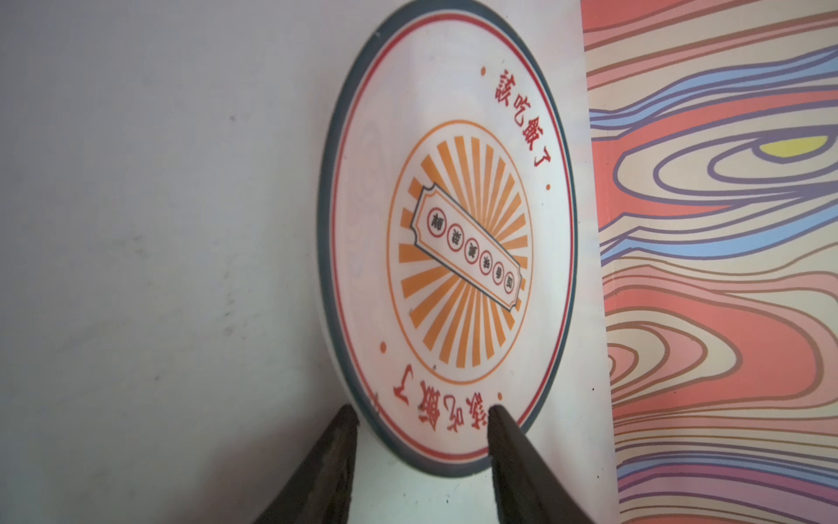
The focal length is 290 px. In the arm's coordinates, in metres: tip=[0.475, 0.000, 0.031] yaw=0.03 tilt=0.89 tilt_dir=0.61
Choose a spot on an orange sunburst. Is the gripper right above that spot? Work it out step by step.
Orange sunburst: pixel (457, 245)
Spot straight below the gripper: (406, 419)
Gap right in the image ≈ 0.039 m
Gap up in the image ≈ 0.055 m
Image right, in the arm's axes = (cos(yaw), sin(yaw)) = (cos(0.03), sin(0.03)) = (1.000, 0.030)
Image up, in the arm's axes = (-sin(yaw), cos(yaw)) = (-0.030, 1.000)
Move = gap right × image right + gap up × image up = 0.039 × (1.000, 0.030) + 0.055 × (-0.030, 1.000) = (0.037, 0.056) m
Goal = tip + move = (0.475, 0.000) + (0.037, 0.056) = (0.512, 0.056) m
Distance to move = √(0.037² + 0.056²) = 0.067 m
Lined up (within 0.02 m)? 0.067 ≥ 0.02, so no
